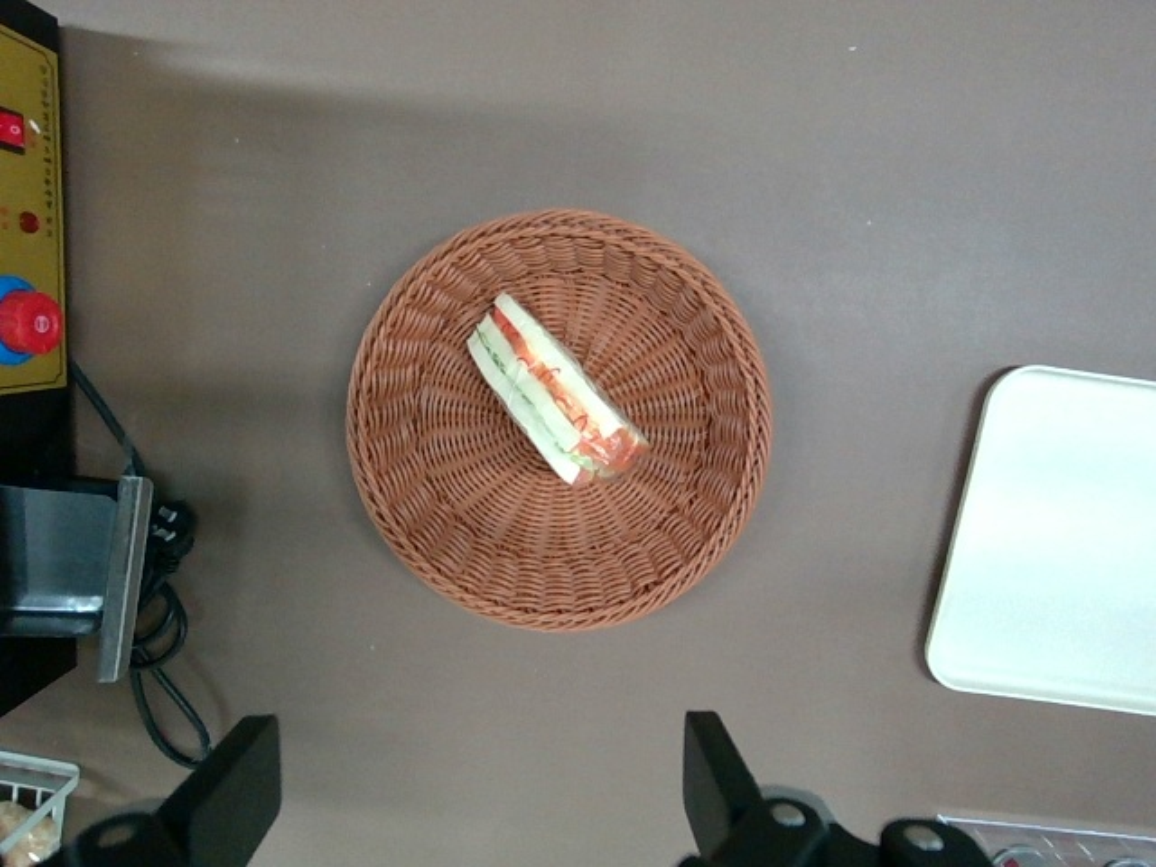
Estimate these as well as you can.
Q1. Tell me the width of the round wicker basket in the real world. (in centimeters)
A1. Around 29.3 centimetres, I'd say.

Q2. How far away does the round wicker basket sit from the point where this was shot? (in centimeters)
A2. Roughly 51.7 centimetres.

